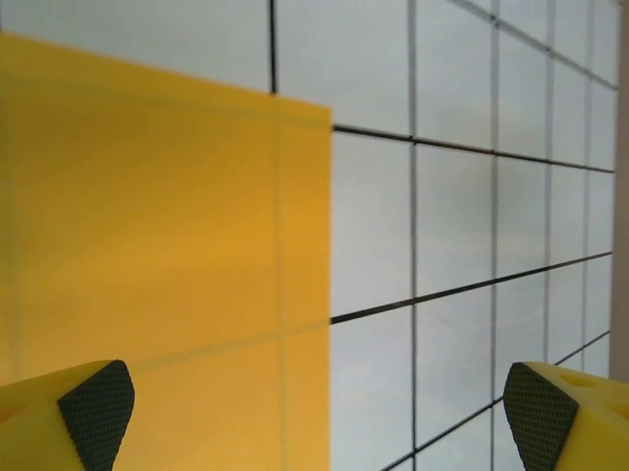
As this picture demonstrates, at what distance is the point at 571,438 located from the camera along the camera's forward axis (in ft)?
0.232

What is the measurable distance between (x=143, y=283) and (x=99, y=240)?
0.072ft

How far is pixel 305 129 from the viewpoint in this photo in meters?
0.188

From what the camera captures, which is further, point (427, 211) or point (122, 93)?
point (427, 211)

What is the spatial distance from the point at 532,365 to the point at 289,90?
0.149 meters

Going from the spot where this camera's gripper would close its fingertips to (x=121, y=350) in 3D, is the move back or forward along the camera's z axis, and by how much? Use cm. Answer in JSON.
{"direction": "forward", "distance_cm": 4.7}

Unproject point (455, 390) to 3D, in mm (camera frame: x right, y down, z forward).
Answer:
(102, 109, 277)

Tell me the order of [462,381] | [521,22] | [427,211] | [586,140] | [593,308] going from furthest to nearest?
[593,308] > [586,140] > [521,22] > [462,381] > [427,211]

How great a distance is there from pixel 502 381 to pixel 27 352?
1.075 feet

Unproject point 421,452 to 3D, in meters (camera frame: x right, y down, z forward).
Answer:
(0.071, 0.142, 0.254)

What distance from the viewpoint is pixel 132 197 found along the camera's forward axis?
0.141 m

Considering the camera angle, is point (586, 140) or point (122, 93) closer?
point (122, 93)

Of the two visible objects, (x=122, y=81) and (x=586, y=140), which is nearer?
(x=122, y=81)

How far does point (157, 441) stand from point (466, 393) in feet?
0.734

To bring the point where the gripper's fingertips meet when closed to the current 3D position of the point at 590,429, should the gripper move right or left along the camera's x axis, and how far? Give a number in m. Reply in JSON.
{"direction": "right", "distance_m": 0.046}

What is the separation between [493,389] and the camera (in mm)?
311

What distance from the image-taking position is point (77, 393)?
0.075 m

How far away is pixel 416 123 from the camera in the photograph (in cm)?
23.9

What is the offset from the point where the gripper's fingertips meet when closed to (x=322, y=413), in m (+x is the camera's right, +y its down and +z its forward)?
(0.004, 0.057, 0.107)

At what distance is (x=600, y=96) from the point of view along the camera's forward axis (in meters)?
0.438

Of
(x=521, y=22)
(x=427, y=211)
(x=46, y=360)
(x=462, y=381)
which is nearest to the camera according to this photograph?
(x=46, y=360)

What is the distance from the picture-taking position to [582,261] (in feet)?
1.380

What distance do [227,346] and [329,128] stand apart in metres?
0.116

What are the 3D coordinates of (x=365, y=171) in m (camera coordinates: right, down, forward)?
(0.029, -0.037, 0.213)

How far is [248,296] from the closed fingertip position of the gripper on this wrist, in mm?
84

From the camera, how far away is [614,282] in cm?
49.6

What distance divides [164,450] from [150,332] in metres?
0.048
